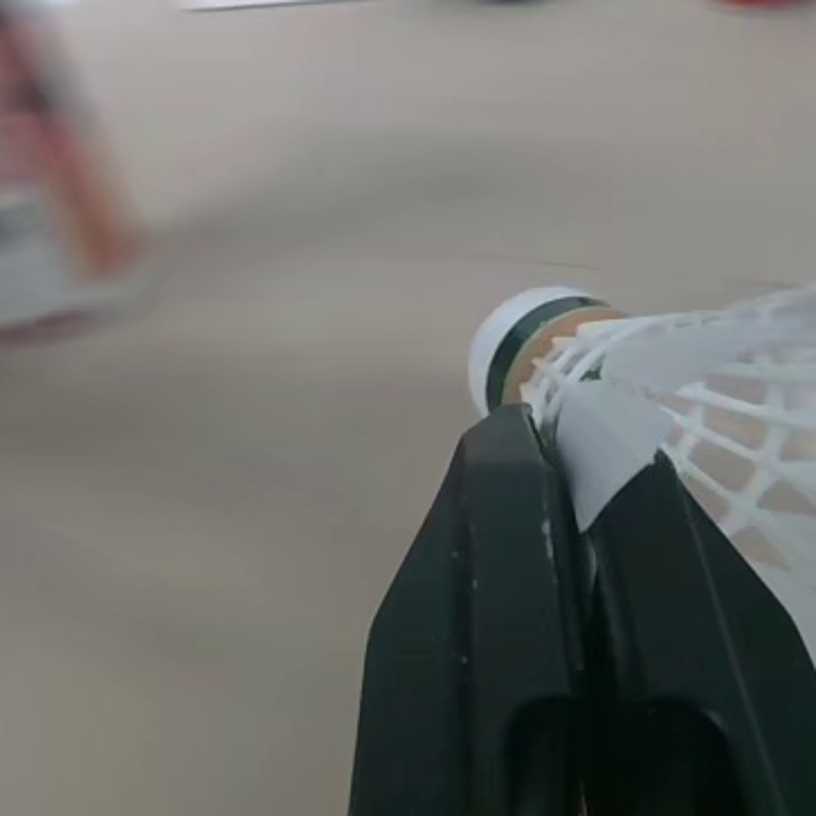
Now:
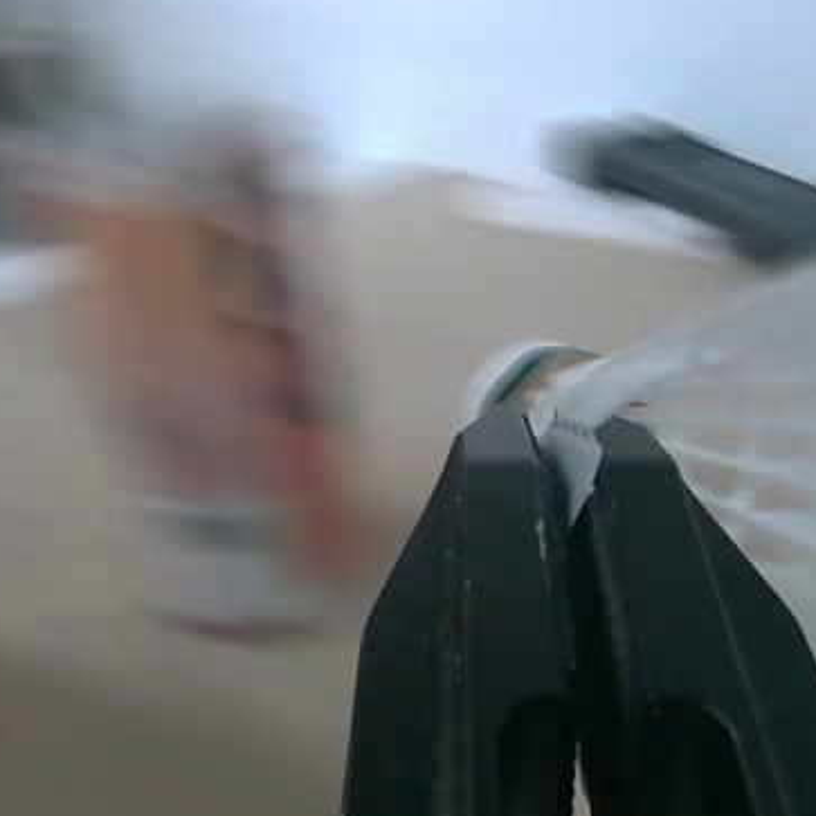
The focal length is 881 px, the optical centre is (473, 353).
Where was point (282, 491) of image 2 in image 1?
[35, 185]
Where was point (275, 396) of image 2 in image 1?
[2, 93]
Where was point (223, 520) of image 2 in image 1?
out of view
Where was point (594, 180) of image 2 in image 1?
out of view
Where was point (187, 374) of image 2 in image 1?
out of view
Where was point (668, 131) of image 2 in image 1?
out of view
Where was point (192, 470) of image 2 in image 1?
out of view
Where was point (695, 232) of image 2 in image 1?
out of view
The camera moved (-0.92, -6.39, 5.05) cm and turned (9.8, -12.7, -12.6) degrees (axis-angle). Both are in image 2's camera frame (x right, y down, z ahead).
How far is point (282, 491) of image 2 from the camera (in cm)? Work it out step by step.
In image 1: (35, 185)
Lens distortion: small
Without the rotation = (35, 185) rotated by (-9.8, 12.7, 12.6) degrees = (290, 282)
Disparity in y = 282 − 491 = -209 px
Pixels from centre = 282 − 353 = -71 px
Depth = (focal length × move down − pixels from centre × move ahead) / disparity = (881 × (-6.39) − (-71) × 5.05) / (-209) = (-5629.59 − (-358.55)) / (-209) = -5271.04 / (-209) = 25.2 cm
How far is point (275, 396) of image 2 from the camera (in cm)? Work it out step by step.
In image 1: (2, 93)
Lens distortion: small
Without the rotation = (2, 93) rotated by (-9.8, 12.7, 12.6) degrees = (285, 199)
Disparity in y = 199 − 396 = -197 px
Pixels from centre = 199 − 353 = -154 px
Depth = (focal length × move down − pixels from centre × move ahead) / disparity = (881 × (-6.39) − (-154) × 5.05) / (-197) = (-5629.59 − (-777.7)) / (-197) = -4851.89 / (-197) = 24.6 cm
